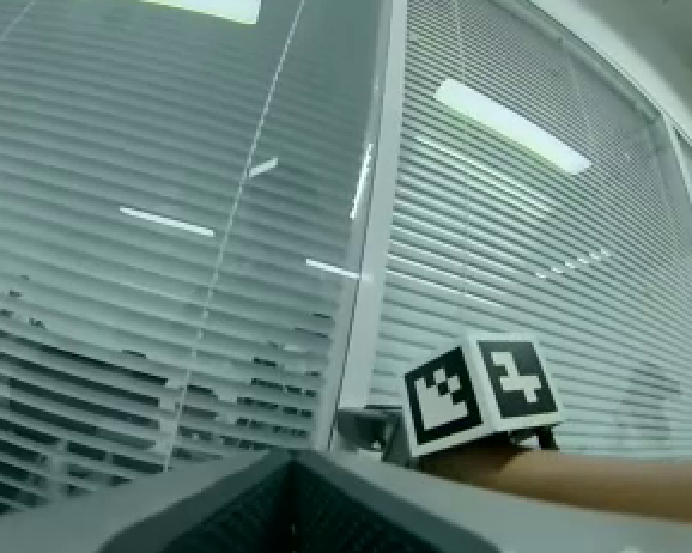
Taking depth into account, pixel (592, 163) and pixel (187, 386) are 889 mm apart.
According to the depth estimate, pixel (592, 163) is 727 mm from the camera.
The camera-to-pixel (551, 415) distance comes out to 209 mm.
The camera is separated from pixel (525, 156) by 630 mm.
